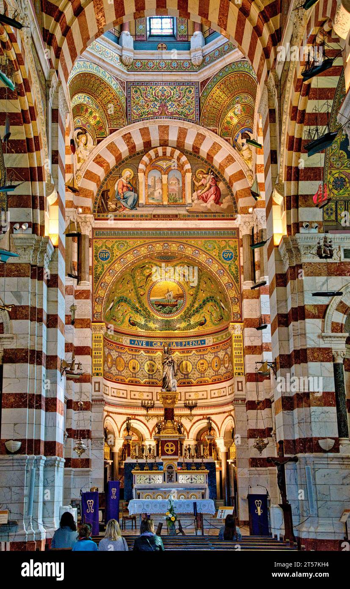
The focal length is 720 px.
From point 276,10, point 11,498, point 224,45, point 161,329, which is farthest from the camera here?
point 161,329

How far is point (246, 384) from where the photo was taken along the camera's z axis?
20.4 meters

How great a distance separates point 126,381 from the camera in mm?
23562

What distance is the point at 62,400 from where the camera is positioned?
14055 mm

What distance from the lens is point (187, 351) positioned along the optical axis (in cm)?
2417

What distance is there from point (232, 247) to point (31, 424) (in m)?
10.9

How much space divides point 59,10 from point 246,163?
29.2 ft

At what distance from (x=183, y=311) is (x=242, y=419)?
4818 millimetres

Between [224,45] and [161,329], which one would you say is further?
[161,329]

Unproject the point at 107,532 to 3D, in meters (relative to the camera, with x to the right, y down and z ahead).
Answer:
(-0.69, 2.42, 7.35)

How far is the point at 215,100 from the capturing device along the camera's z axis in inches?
847

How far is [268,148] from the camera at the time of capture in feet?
46.7

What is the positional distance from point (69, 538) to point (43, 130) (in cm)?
804

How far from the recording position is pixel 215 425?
23.2 meters

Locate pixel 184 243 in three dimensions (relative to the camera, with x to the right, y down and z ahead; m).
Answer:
(0.28, -1.57, 21.92)

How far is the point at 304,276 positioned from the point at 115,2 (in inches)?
294

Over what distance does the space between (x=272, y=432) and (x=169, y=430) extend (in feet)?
13.6

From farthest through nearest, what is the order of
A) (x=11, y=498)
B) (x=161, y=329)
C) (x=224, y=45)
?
(x=161, y=329)
(x=224, y=45)
(x=11, y=498)

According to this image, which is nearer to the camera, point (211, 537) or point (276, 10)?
point (211, 537)

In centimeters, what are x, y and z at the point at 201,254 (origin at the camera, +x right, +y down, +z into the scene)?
(80, -123, 2183)

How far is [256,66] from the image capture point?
15.5 metres

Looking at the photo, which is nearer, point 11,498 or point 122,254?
point 11,498

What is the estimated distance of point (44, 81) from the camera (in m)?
13.9
